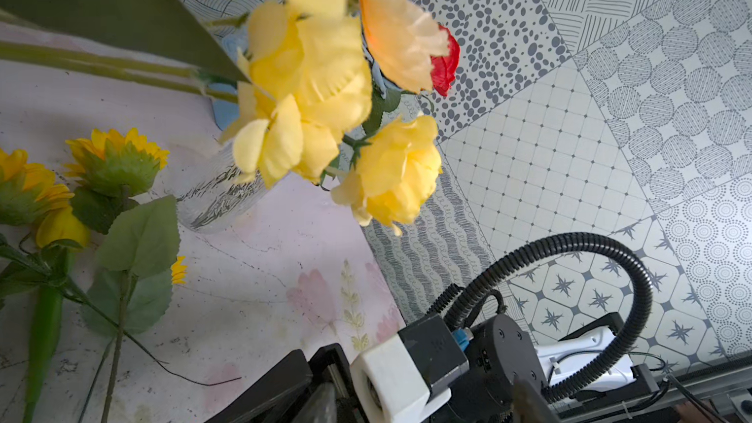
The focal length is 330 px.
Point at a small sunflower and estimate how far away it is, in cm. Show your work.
Position in the image: (118, 160)
Opposite edges: (117, 131), (119, 196)
Apparent span = sqrt((119 - 117)^2 + (196 - 131)^2) = 65 px
Actual span ≈ 6.7 cm
Depth = focal length * actual span / apparent span = 330 * 6.7 / 65 = 34.0 cm
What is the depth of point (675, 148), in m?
0.657
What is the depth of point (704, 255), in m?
0.663
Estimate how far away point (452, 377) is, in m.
0.161
